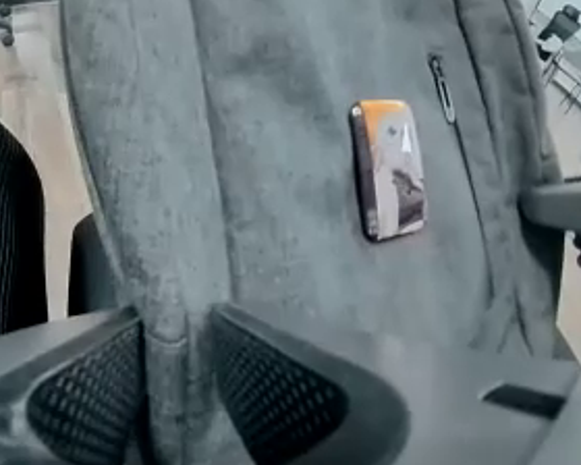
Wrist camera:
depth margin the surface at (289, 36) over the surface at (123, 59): 4.3 cm
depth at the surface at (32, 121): 70.6 cm
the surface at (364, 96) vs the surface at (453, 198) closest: The surface at (364, 96)
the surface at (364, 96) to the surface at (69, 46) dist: 14.5 cm
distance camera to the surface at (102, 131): 8.7 cm
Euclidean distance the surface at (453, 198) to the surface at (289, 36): 14.1 cm
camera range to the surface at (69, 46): 7.7 cm
